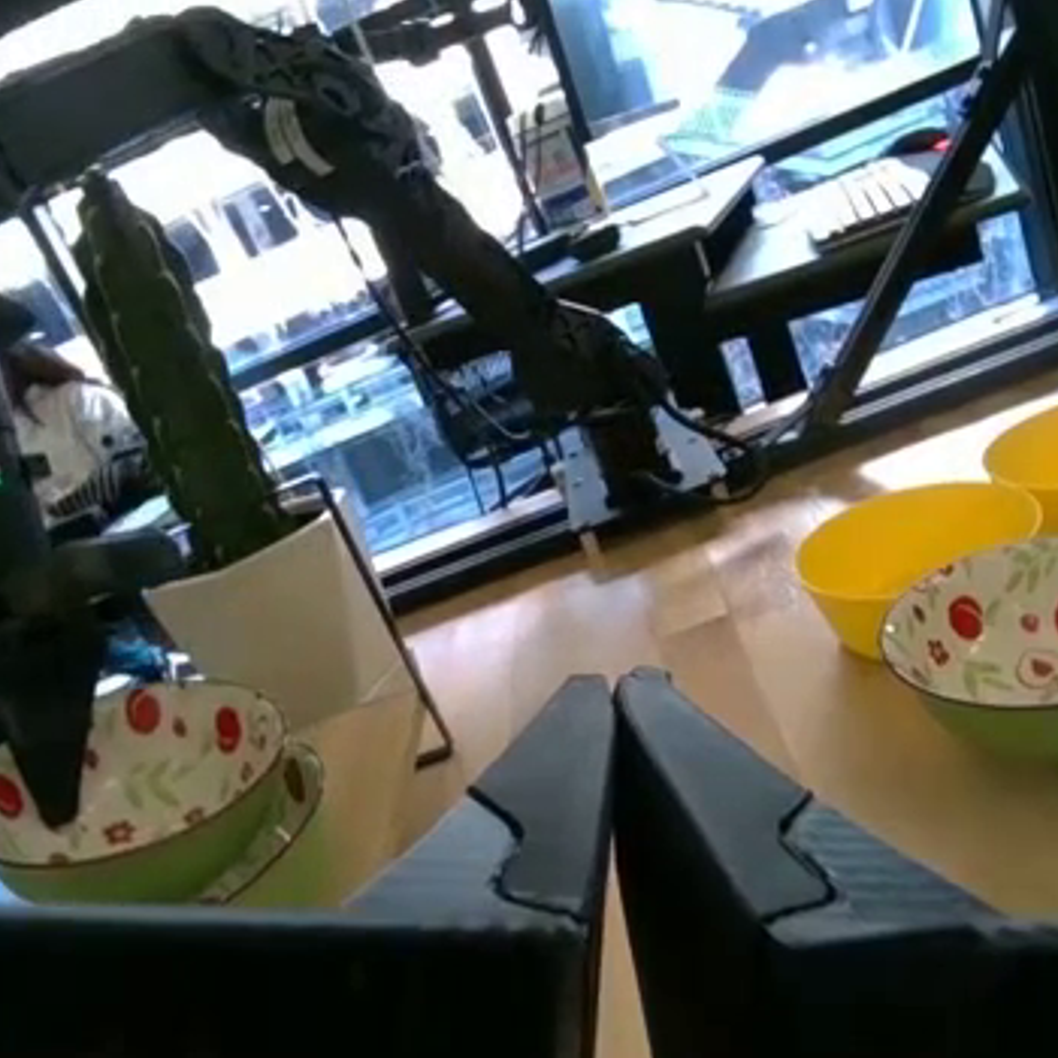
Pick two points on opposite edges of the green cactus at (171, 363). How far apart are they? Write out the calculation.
Real size ~ 5.7 cm
Endpoints: (121, 386), (213, 346)
Apparent size = sqrt((213 - 121)**2 + (386 - 346)**2) = 100 px
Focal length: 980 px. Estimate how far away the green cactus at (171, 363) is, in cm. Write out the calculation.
Depth = focal length * real size / apparent size = 980 * 5.7 / 100 = 55.9 cm
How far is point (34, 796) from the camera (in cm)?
37.2
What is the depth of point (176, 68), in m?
0.49
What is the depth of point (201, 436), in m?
0.58
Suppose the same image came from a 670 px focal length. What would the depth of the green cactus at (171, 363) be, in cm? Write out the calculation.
Depth = focal length * real size / apparent size = 670 * 5.7 / 100 = 38.2 cm
